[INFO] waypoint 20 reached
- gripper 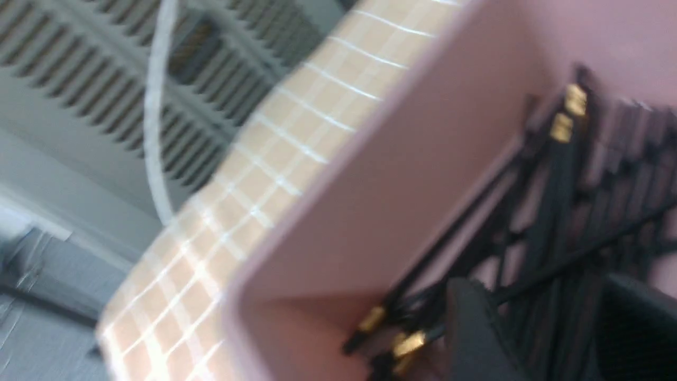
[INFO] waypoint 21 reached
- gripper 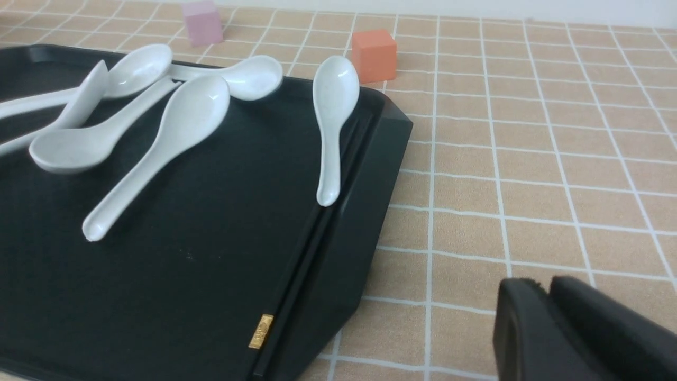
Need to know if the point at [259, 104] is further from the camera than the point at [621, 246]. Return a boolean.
true
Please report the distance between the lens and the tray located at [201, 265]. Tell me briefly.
That's 29.0 centimetres.
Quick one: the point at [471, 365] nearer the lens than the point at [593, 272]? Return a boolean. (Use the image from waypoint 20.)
true
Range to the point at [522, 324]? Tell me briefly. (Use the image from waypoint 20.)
22.5 centimetres, roughly.
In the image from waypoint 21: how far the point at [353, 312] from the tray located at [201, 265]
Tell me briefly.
Around 10.0 centimetres, point to point.
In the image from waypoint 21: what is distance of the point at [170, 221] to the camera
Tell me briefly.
It's about 31.6 centimetres away.
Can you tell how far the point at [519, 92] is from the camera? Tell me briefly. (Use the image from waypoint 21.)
It's roughly 44.6 centimetres from the lens.
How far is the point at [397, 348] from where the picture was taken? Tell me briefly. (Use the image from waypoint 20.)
Close to 26.6 centimetres.
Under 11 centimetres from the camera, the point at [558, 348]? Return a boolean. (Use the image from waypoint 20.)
false
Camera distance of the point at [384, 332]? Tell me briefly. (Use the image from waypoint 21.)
Roughly 26.5 centimetres.
